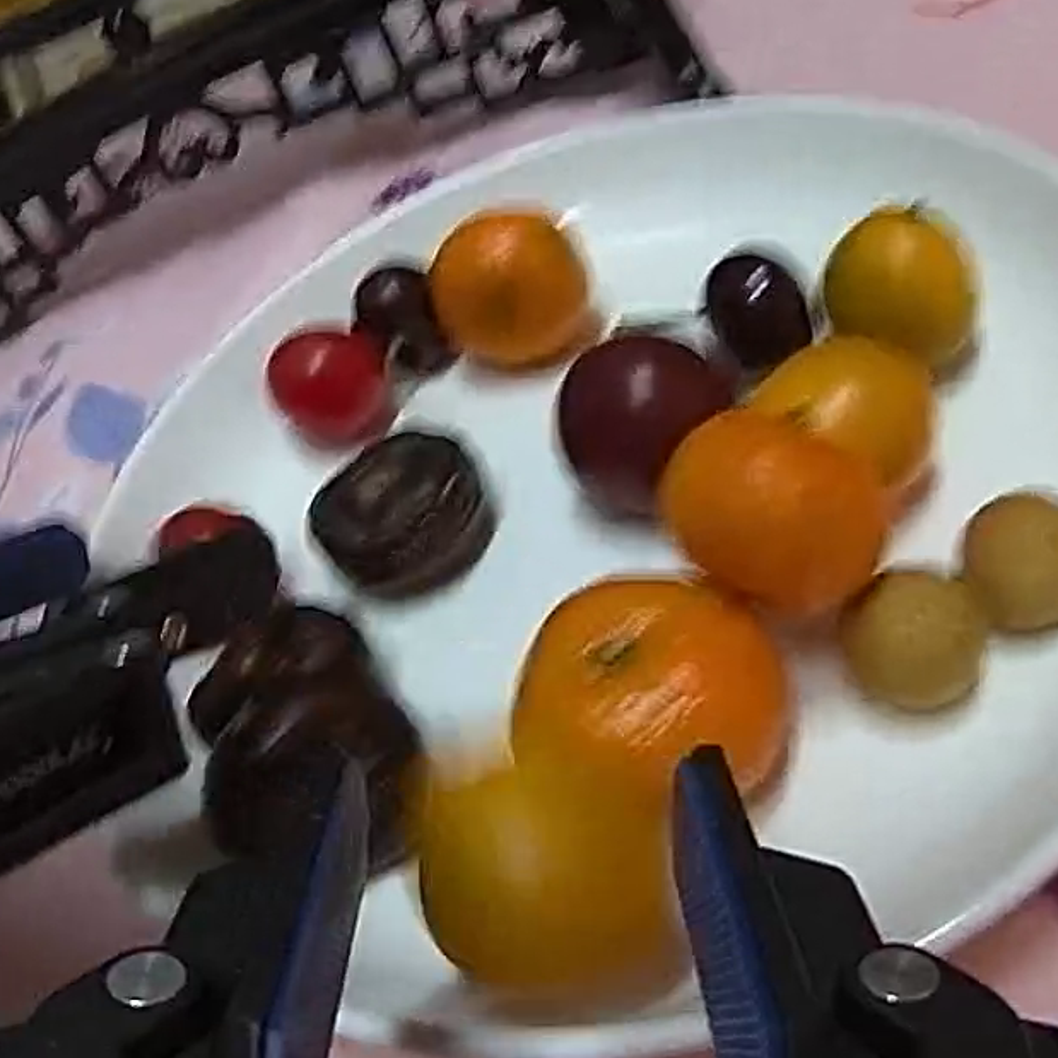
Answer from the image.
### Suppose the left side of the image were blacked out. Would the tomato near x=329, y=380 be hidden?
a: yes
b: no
a

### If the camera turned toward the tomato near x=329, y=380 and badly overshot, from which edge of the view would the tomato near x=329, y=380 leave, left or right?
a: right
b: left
a

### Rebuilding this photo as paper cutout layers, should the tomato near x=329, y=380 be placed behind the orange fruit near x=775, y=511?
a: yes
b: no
a

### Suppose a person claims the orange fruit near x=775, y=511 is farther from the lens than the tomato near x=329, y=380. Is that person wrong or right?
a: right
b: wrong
b

